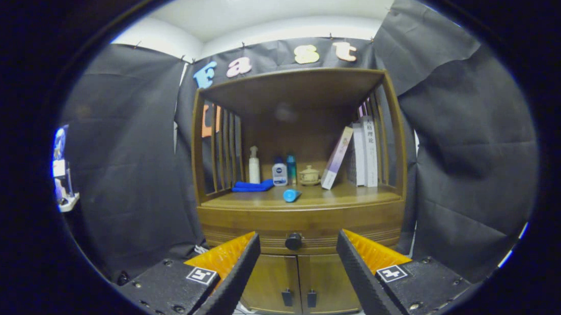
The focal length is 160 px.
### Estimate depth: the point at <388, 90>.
0.340 metres

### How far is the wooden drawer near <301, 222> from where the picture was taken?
0.332 metres

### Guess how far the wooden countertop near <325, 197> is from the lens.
0.413 metres

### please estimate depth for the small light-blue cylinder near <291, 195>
0.386 metres

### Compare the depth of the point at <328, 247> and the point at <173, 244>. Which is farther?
the point at <173, 244>

